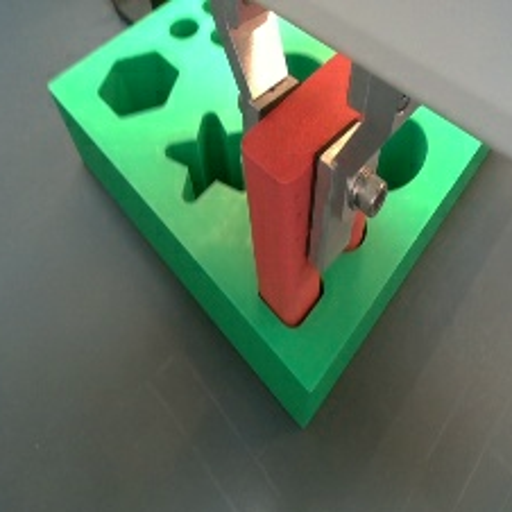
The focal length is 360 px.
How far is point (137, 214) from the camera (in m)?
0.226
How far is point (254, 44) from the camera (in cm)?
12.1
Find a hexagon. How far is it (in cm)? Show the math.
Pixel: (143, 82)
Endpoints: (100, 94), (177, 74)
Size in the image = sqrt((177 - 100)^2 + (94 - 74)^2) = 80 px
Real size: about 5.3 cm
Distance from the camera = focal length * real size / size in the image = 360 * 5.3 / 80 = 23.9 cm
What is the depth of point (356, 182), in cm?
11.2
